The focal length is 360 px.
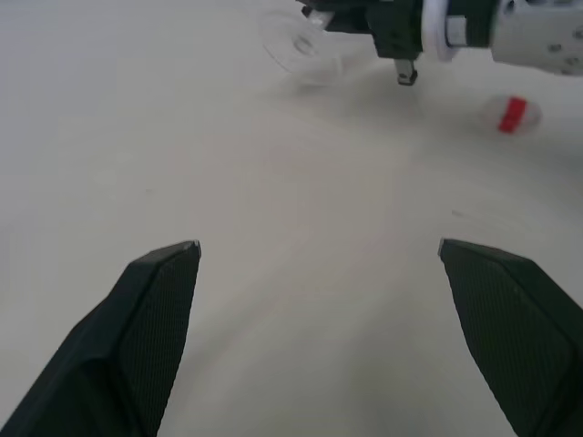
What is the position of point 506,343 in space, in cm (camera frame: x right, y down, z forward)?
(4.4, 2.5, 7.2)

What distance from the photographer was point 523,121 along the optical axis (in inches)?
10.38

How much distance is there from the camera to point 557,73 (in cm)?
19.7

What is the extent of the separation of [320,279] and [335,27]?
178 mm

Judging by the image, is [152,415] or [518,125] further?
[518,125]

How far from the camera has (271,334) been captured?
0.147 m

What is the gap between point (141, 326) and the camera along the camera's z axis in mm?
64

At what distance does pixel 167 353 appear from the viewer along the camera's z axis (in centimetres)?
7.5

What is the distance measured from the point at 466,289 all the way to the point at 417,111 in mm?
213

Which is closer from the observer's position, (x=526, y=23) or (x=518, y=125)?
(x=526, y=23)

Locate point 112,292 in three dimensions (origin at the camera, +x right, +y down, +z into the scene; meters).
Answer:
(-0.034, 0.014, 0.067)

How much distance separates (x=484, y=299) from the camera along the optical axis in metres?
0.081

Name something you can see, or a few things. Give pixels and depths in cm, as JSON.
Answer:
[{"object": "red-and-white cap", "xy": [511, 116], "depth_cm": 26.7}]

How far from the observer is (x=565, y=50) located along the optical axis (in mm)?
184

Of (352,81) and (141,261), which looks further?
(352,81)

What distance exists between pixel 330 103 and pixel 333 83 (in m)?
0.031

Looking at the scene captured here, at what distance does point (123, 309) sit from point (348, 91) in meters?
0.266

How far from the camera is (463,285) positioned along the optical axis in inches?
3.58
